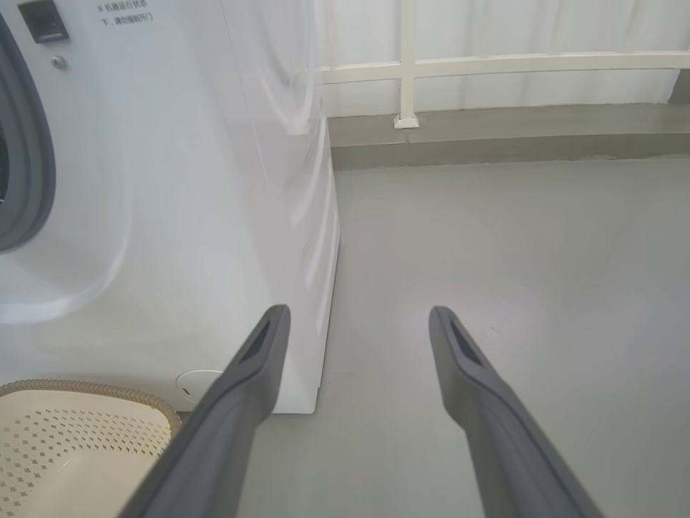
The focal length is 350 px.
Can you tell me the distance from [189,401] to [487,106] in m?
1.183

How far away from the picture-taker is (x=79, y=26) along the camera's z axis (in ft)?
0.679

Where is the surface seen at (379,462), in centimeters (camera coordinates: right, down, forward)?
(4.3, 25.6, 42.2)

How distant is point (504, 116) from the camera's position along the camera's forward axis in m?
1.095

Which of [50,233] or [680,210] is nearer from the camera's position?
[50,233]

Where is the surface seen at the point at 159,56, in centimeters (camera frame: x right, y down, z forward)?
(-10.1, -11.0, 19.9)

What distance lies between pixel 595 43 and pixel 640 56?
121 millimetres

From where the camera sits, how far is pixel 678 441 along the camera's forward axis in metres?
0.398

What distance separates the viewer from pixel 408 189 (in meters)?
0.955

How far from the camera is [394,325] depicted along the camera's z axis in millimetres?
595

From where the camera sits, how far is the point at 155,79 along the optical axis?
20.6 centimetres

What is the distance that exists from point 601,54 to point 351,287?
0.950 m

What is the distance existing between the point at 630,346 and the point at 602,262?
0.207 m

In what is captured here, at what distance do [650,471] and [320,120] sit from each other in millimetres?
646

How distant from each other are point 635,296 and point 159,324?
729 mm

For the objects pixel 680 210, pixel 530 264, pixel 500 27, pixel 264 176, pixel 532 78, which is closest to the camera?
pixel 264 176

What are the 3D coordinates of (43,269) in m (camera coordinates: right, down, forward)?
(-0.290, 0.010, 0.336)

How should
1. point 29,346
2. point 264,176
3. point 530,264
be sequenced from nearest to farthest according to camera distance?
point 264,176, point 29,346, point 530,264

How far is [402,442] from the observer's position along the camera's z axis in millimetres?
439

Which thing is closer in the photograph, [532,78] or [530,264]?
[530,264]

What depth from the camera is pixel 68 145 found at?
256mm

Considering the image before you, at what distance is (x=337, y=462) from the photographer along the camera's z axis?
1.401ft

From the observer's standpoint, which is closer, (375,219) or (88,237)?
(88,237)
